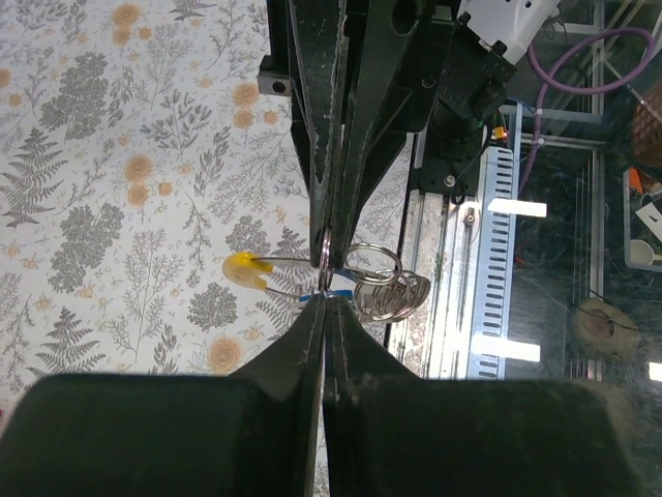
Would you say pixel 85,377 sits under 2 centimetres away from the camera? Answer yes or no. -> no
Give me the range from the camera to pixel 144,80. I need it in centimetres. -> Pixel 144,80 sits about 59.5 centimetres away.
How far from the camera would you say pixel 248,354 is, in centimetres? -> 46.9 centimetres or so.
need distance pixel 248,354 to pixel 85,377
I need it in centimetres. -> I get 45.5 centimetres.
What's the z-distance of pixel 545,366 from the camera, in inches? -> Pixel 545,366 sits about 17.1 inches away.
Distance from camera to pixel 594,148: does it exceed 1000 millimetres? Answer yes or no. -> no
